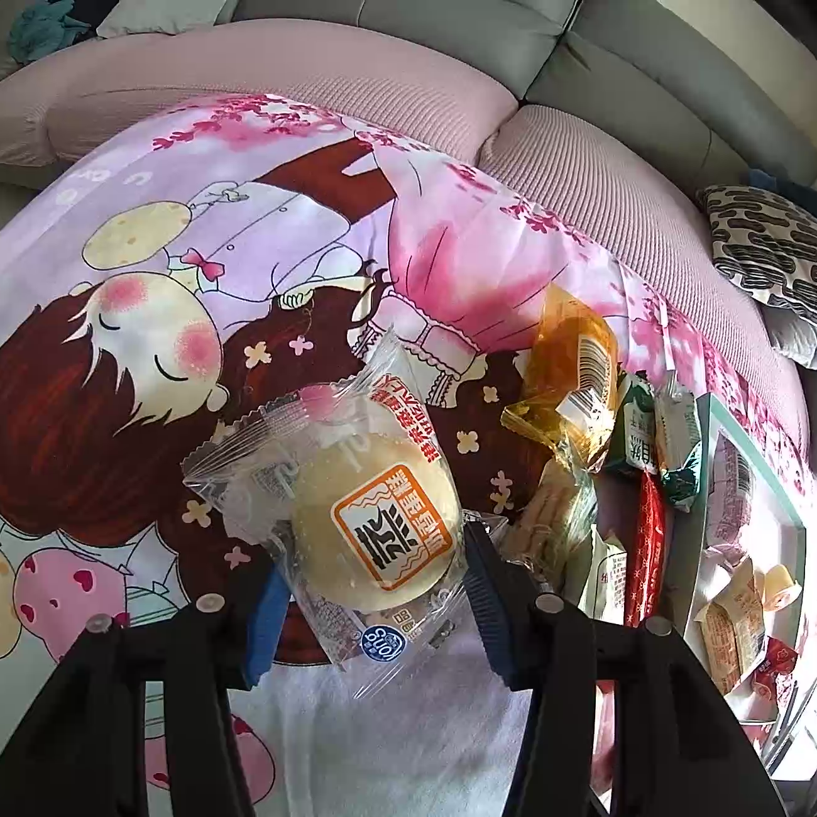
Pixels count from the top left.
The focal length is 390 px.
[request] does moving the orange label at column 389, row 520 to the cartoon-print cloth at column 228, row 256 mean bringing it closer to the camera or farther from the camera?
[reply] Farther.
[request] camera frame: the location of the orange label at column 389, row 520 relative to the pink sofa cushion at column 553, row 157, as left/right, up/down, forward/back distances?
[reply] Left by 0.221 m / down by 0.372 m / back by 0.261 m.
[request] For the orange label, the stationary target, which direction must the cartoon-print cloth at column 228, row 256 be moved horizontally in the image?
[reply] Right.
